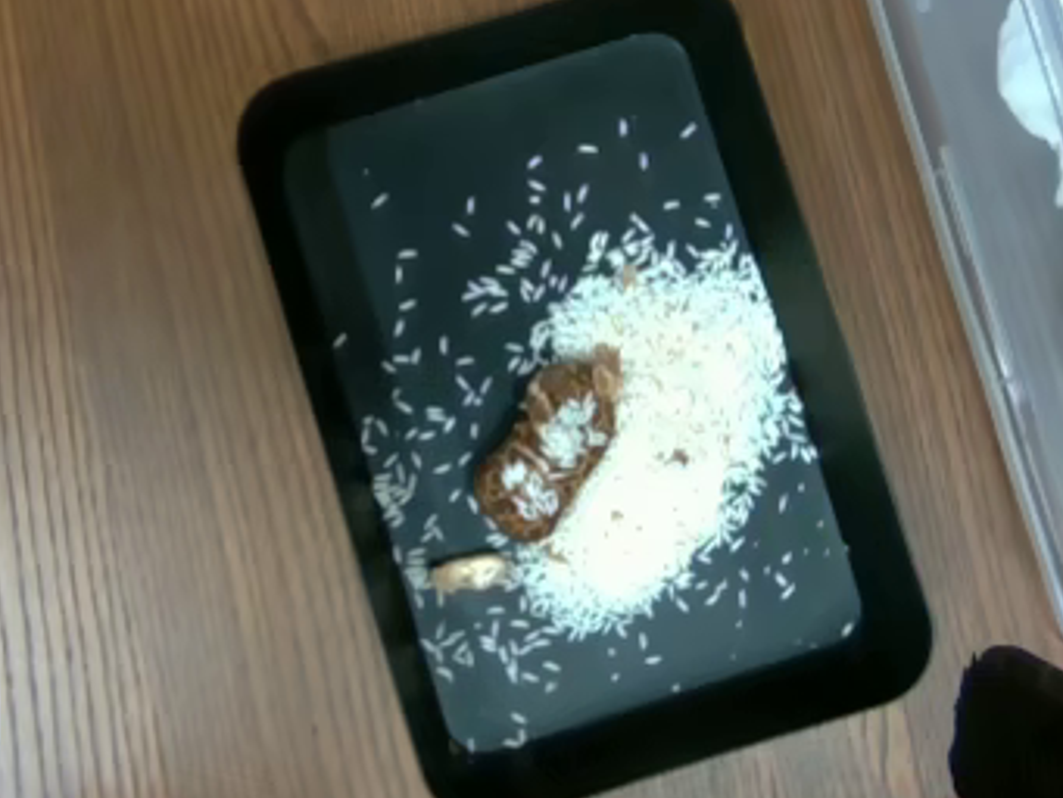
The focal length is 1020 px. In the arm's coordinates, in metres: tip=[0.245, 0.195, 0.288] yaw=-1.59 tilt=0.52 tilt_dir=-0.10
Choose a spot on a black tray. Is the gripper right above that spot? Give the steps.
Black tray: at (406, 129)
Spot straight below the gripper: (440, 469)
Error right in the picture ~ -0.014 m
Error up in the picture ~ 0.132 m
Picture right, in the arm's axes = (cos(yaw), sin(yaw)) = (cos(-1.59), sin(-1.59)) = (-0.019, -1.000)
Picture up, in the arm's axes = (-sin(yaw), cos(yaw)) = (1.000, -0.019)
Move = error right * picture right + error up * picture up = -0.014 * (-0.019, -1.000) + 0.132 * (1.000, -0.019) = (0.132, 0.011) m
Goal = tip + move = (0.245, 0.195) + (0.132, 0.011) = (0.377, 0.206) m
Length of the move = sqrt(0.132**2 + 0.011**2) = 0.132 m
Lined up (within 0.02 m)? 0.132 >= 0.02, so no
